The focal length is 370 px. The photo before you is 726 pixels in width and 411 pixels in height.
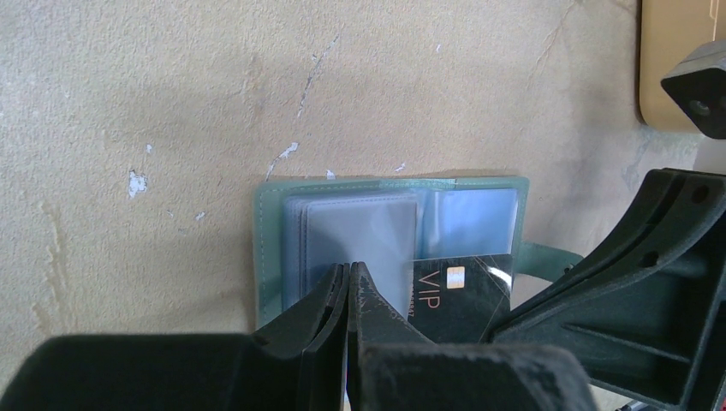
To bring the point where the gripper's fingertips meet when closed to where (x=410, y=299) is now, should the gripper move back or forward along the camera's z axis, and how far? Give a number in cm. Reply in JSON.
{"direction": "forward", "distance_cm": 2.6}

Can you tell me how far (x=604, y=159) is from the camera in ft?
0.89

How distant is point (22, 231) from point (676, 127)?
1.203 ft

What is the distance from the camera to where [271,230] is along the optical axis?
14.6 cm

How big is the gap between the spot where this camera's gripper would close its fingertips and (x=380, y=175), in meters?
0.05

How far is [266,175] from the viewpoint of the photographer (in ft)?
0.47

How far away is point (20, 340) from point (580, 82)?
30.1 cm

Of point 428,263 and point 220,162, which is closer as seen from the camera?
point 220,162

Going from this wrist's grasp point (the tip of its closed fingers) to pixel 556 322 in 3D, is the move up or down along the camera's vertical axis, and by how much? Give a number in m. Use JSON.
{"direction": "down", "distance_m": 0.028}

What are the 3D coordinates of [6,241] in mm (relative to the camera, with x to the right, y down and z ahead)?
(-107, 10, 107)

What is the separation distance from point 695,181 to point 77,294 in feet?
0.78

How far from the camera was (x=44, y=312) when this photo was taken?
0.379 ft

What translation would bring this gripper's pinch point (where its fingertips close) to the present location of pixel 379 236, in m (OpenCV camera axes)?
(0.013, -0.013, 0.012)

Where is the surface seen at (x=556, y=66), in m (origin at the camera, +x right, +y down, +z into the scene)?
(0.114, -0.086, 0.220)

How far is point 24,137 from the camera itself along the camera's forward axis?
0.10 metres

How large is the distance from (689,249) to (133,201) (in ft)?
0.71

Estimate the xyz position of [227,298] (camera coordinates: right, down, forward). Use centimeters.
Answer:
(-5.6, 3.5, 14.5)

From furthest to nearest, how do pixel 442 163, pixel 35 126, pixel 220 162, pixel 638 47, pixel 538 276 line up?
pixel 638 47 → pixel 538 276 → pixel 442 163 → pixel 220 162 → pixel 35 126

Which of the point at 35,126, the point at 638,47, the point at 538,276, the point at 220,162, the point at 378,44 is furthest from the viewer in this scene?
the point at 638,47

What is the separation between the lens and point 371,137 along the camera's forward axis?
16.4 centimetres

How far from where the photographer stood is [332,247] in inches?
5.90

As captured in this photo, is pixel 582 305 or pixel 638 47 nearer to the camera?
pixel 582 305

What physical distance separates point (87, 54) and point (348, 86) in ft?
0.29

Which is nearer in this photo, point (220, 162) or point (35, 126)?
point (35, 126)

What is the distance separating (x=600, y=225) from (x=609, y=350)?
0.15m

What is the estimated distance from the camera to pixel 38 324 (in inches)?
4.55

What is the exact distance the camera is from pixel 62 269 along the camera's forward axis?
0.379ft
